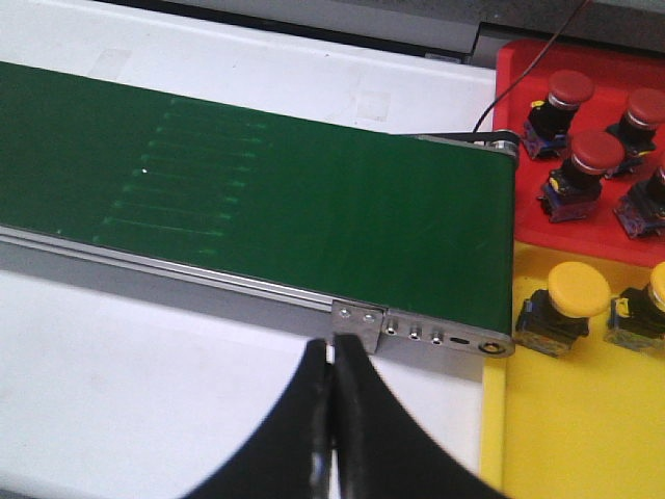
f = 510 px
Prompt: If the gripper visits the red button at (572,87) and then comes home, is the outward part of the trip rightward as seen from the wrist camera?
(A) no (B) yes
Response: (B) yes

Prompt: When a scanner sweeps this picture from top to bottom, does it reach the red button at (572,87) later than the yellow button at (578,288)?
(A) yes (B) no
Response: (B) no

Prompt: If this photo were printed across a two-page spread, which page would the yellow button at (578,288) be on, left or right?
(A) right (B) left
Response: (A) right

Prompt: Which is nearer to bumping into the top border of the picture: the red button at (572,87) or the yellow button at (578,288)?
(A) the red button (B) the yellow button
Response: (A) the red button

